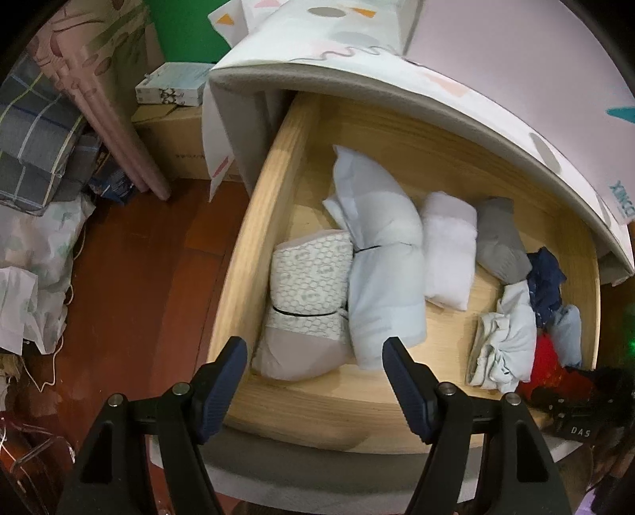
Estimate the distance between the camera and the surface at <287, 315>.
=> 15.5 centimetres
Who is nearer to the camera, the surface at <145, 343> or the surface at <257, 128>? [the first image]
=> The surface at <257, 128>
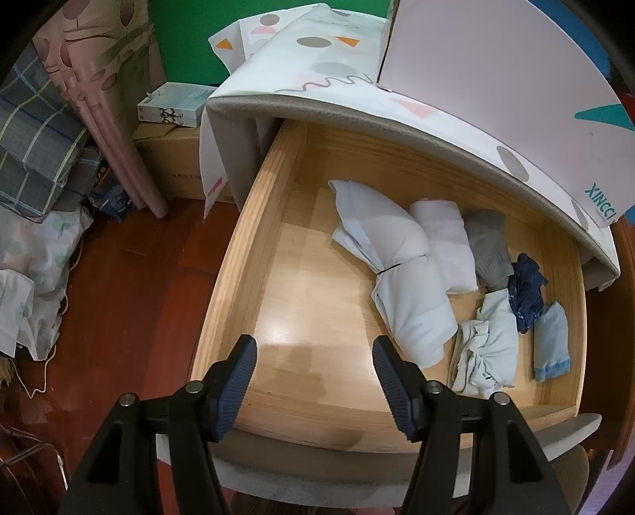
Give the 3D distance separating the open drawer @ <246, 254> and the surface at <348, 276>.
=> 10.6 centimetres
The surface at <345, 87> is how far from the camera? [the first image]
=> 9.0 centimetres
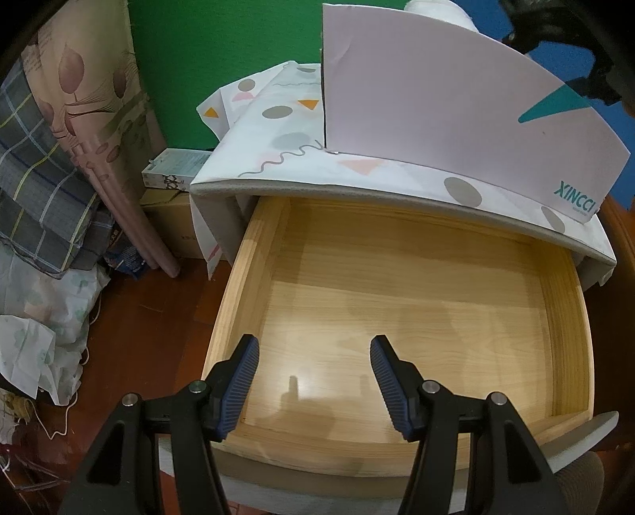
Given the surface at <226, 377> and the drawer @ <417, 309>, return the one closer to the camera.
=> The surface at <226, 377>
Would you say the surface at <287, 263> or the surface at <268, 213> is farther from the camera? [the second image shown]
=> The surface at <287, 263>
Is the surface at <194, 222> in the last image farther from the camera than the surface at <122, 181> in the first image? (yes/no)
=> No
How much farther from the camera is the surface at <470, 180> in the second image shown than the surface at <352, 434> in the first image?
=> 13.7 centimetres
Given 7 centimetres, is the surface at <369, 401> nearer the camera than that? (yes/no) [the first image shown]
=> No
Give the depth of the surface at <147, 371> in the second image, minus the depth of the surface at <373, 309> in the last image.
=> 21.1 centimetres
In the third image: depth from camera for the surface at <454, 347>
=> 22.2 centimetres
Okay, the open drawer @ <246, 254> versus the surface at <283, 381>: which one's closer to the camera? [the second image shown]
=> The open drawer @ <246, 254>
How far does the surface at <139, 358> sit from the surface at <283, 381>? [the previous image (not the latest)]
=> 51.0 centimetres
